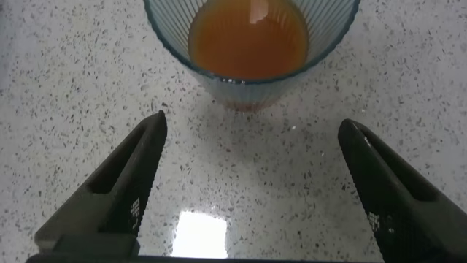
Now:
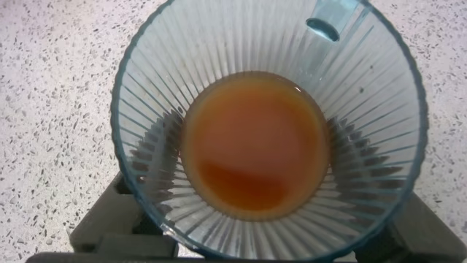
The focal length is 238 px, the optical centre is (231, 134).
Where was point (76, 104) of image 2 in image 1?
[95, 22]
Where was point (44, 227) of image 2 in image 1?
[80, 123]
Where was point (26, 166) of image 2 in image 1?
[59, 76]
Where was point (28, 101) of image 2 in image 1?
[52, 18]
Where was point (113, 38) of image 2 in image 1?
out of view
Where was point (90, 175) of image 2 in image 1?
[114, 82]
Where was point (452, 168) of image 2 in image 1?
[417, 76]
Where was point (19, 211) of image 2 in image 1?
[58, 111]
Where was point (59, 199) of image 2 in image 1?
[89, 101]
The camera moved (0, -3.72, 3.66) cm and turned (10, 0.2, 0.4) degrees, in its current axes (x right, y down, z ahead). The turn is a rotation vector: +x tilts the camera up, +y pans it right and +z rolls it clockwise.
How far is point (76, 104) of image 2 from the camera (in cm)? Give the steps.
In image 1: (95, 22)
Lens distortion: small
Corrected for the turn = (95, 22) rotated by (-10, -0.2, -0.4) degrees = (102, 70)
Shift in y = 70 - 104 = -34 px
Pixels from centre = 70 - 134 = -64 px
Depth = (focal length * move down - pixels from centre * move ahead) / shift = (238 * (-3.72) - (-64) * 3.66) / (-34) = (-885.36 - (-234.24)) / (-34) = -651.12 / (-34) = 19.2 cm
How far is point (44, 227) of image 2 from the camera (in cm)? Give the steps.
In image 1: (80, 123)
Lens distortion: small
Corrected for the turn = (80, 123) rotated by (-10, -0.2, -0.4) degrees = (78, 166)
Shift in y = 166 - 227 = -61 px
Pixels from centre = 166 - 134 = 32 px
Depth = (focal length * move down - pixels from centre * move ahead) / shift = (238 * (-3.72) - 32 * 3.66) / (-61) = (-885.36 - 117.12) / (-61) = -1002.48 / (-61) = 16.4 cm
